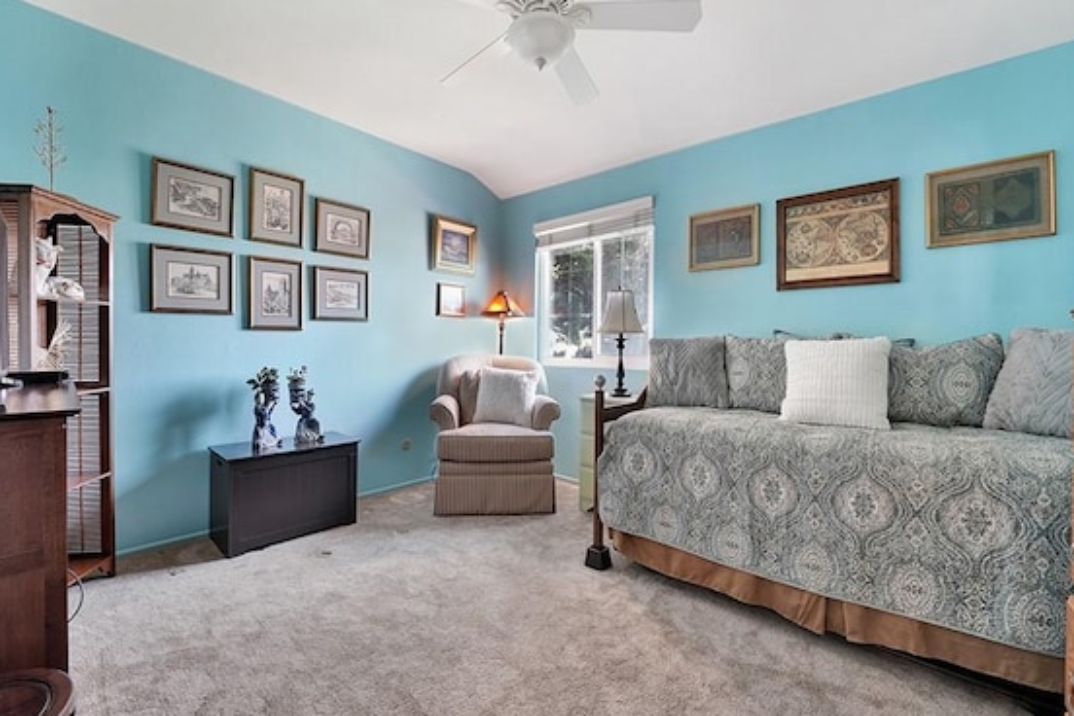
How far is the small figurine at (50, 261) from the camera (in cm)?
206.4
